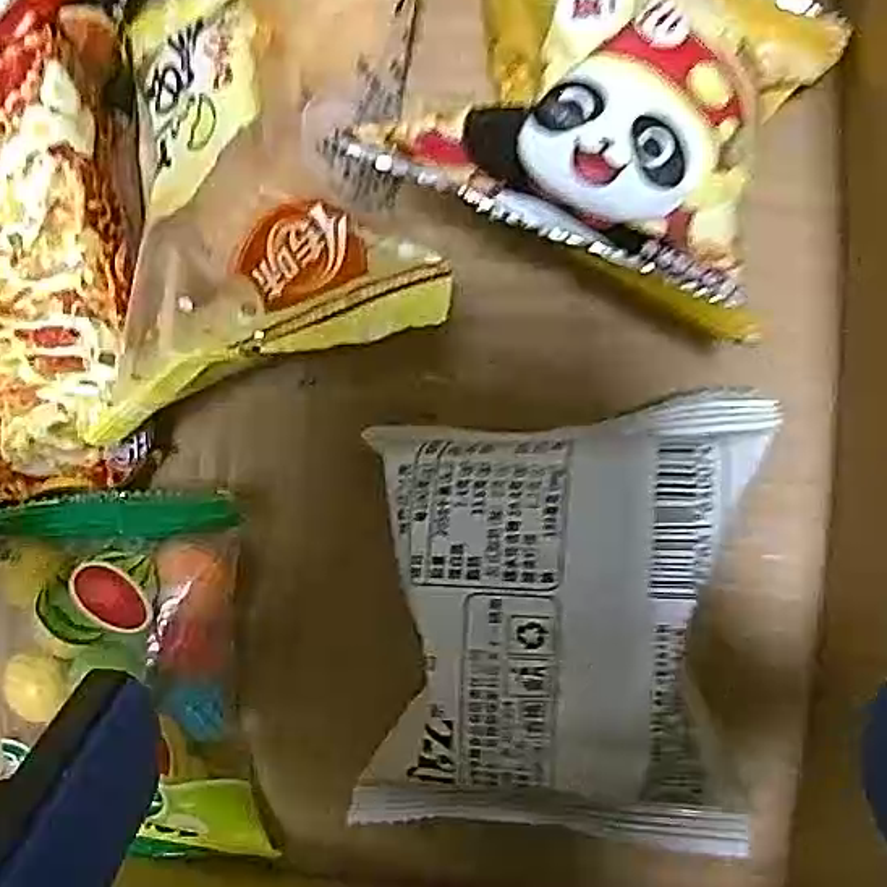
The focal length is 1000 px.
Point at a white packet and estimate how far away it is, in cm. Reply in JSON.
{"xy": [572, 609], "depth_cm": 18.2}
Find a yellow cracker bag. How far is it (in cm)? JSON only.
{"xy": [271, 156], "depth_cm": 17.5}
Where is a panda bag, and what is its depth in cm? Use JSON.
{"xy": [628, 123], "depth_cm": 17.6}
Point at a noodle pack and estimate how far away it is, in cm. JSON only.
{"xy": [12, 269], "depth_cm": 20.3}
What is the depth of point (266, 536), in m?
0.220
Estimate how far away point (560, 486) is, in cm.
18.6
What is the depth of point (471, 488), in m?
0.190
